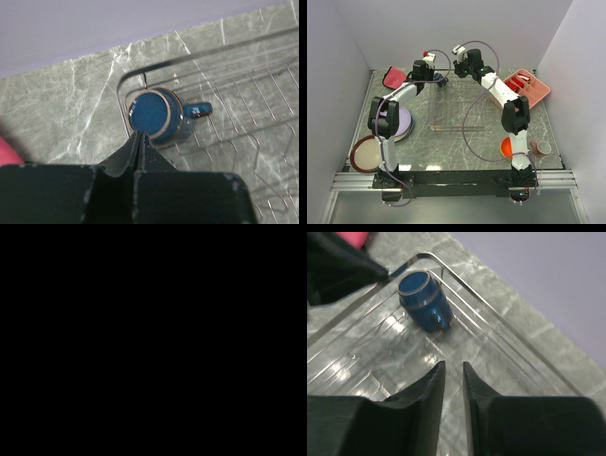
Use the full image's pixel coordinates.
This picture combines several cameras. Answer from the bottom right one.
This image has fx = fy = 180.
the mug at column 422, row 298 aperture needed	5.9 centimetres.
real length of the mug at column 422, row 298	9.1 centimetres.
